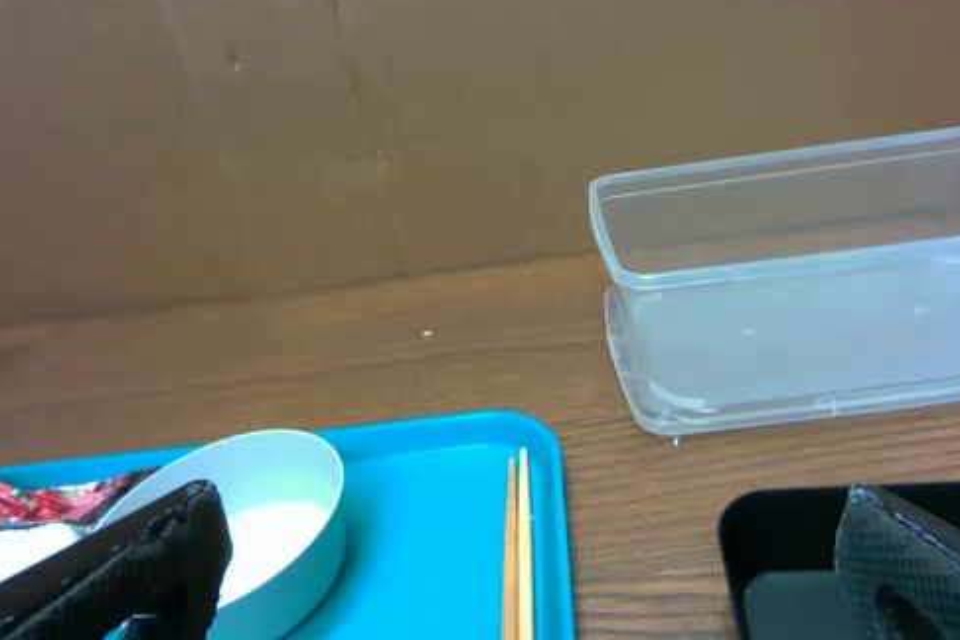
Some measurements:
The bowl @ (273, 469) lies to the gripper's left.
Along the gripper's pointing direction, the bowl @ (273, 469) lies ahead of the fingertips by 21 cm.
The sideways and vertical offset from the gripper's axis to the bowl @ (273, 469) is 14 cm left and 17 cm down.
